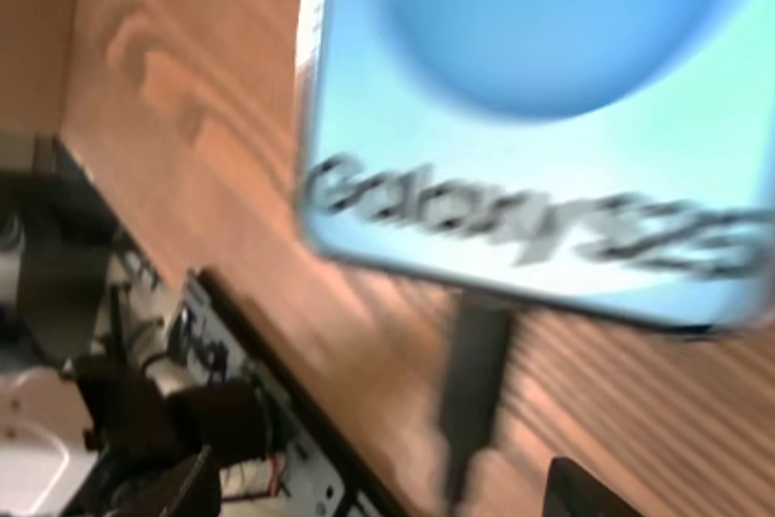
In the wrist view, how should the gripper be shifted to sit in line with the phone at pixel (570, 84), in mm?
right 24 mm; up 60 mm

How much reach is still needed along the approach axis to get level with the phone at pixel (570, 84), in mm?
approx. 9 mm

